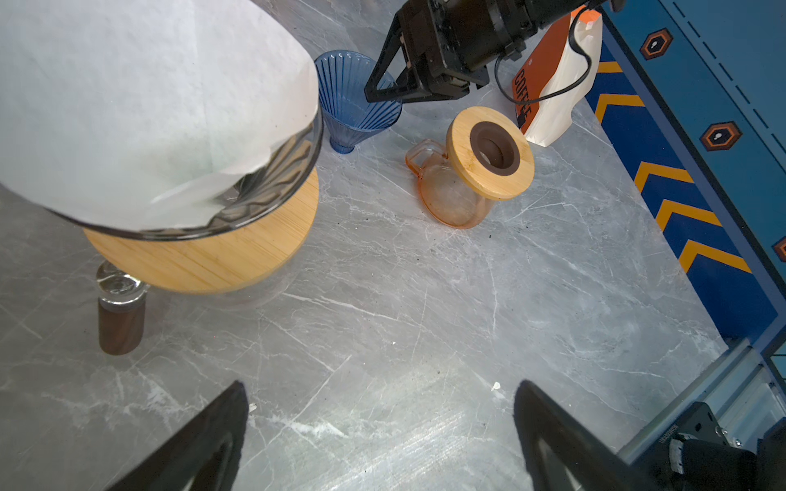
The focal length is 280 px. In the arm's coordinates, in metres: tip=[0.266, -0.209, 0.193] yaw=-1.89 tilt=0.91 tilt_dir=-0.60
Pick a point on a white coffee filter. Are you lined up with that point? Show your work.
White coffee filter: at (148, 106)
Going straight down, the gripper lands at: (315, 376)
Gap right in the picture: about -0.105 m
Gap up in the picture: about 0.117 m
Picture right, in the arm's axes = (cos(yaw), sin(yaw)) = (cos(-1.89), sin(-1.89)) = (-0.314, -0.949)
Picture up, in the arm's axes = (-sin(yaw), cos(yaw)) = (0.949, -0.314)
Move = gap right * picture right + gap up * picture up = -0.105 * (-0.314, -0.949) + 0.117 * (0.949, -0.314) = (0.144, 0.063) m
Goal = tip + move = (0.266, -0.209) + (0.144, 0.063) = (0.410, -0.146) m
Length of the move = sqrt(0.144^2 + 0.063^2) = 0.157 m
Lined up (within 0.02 m)? 0.157 >= 0.02, so no
